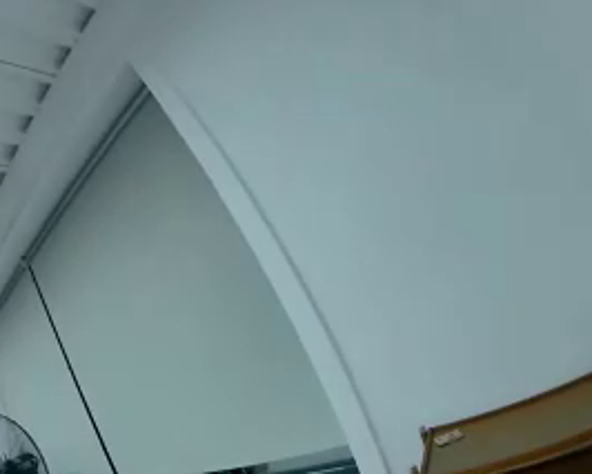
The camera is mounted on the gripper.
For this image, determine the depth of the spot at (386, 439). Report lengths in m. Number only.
1.086
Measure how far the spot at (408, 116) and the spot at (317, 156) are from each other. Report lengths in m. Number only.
0.306
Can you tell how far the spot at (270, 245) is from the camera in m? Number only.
1.239
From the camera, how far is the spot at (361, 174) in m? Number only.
1.159
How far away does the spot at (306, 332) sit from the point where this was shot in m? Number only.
1.184
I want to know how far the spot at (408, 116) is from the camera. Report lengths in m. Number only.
1.118
